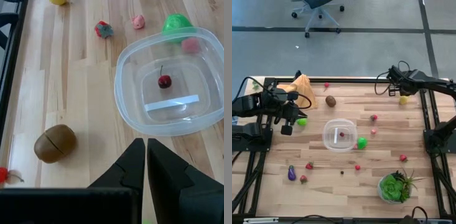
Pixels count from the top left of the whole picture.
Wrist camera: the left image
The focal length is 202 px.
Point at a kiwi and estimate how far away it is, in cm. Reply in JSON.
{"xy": [55, 142], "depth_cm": 29.8}
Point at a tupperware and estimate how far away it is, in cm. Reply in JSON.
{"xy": [176, 84], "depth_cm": 34.6}
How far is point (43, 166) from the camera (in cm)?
34.1
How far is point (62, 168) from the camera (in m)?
0.331
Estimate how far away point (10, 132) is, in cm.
39.3
